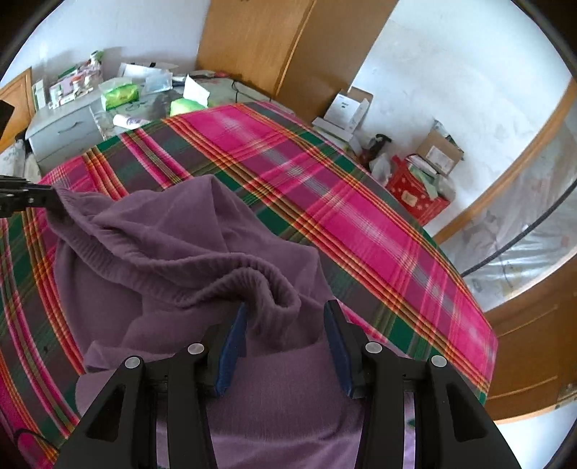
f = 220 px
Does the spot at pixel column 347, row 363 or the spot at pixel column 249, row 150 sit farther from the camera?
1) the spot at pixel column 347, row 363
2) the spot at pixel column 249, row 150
2

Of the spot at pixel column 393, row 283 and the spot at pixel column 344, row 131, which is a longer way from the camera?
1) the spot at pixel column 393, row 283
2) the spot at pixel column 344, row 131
2

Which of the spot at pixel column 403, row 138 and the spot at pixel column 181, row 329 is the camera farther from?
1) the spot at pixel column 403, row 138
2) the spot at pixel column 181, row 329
1

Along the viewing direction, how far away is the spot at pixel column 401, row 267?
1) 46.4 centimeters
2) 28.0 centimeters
2

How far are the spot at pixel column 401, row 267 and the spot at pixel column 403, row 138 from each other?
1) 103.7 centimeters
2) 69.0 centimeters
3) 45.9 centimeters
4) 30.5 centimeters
1

